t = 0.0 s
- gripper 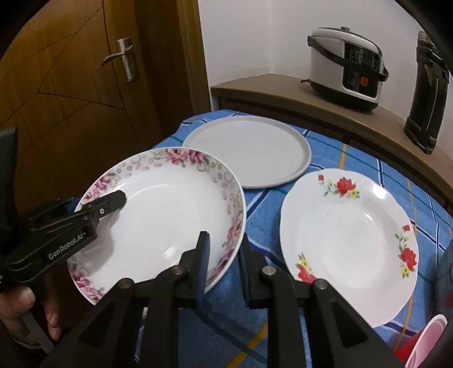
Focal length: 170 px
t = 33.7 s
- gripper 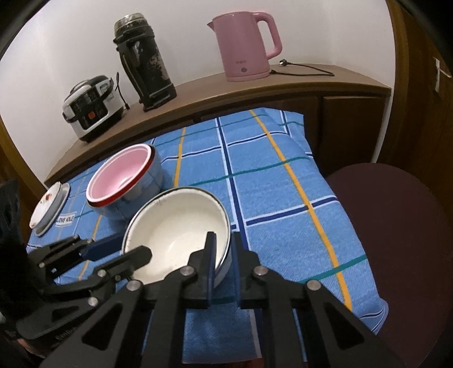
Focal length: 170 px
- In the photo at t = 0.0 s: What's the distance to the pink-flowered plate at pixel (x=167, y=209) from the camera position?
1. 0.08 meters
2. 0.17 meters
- 2
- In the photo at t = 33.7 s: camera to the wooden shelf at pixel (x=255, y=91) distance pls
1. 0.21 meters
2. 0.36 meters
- 2
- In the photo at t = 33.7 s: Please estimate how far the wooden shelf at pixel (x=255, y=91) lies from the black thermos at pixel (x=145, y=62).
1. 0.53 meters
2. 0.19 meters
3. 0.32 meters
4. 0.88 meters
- 3
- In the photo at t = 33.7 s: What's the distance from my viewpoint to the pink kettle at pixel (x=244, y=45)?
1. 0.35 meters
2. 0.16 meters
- 1
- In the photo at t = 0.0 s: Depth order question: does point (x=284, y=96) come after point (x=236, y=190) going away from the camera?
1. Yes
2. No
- 1
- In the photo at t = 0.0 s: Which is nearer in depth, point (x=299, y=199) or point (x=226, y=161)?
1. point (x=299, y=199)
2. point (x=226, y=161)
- 1
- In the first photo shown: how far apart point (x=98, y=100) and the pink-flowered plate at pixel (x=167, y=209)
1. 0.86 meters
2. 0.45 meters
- 2
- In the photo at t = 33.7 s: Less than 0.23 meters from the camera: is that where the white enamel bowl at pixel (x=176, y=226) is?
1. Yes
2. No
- 1
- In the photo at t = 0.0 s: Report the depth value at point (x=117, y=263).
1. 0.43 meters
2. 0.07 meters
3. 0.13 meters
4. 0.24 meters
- 3
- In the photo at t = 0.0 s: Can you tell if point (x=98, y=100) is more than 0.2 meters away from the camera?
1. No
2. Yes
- 2
